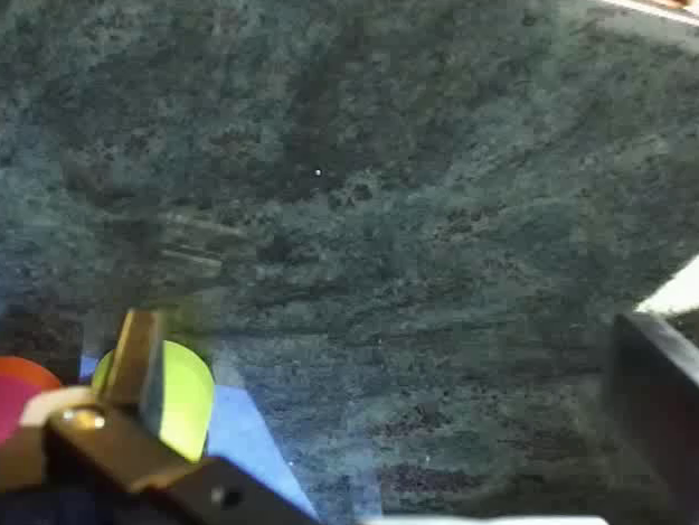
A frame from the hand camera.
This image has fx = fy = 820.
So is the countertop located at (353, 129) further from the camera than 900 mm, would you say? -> No
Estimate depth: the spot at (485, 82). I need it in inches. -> The spot at (485, 82) sits about 16.7 in away.
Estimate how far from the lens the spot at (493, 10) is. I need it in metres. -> It's 0.406 m away.
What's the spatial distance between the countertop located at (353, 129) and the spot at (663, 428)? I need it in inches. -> Around 11.8 in.
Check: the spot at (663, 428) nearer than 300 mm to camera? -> Yes
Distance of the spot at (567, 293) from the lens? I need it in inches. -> The spot at (567, 293) sits about 19.6 in away.
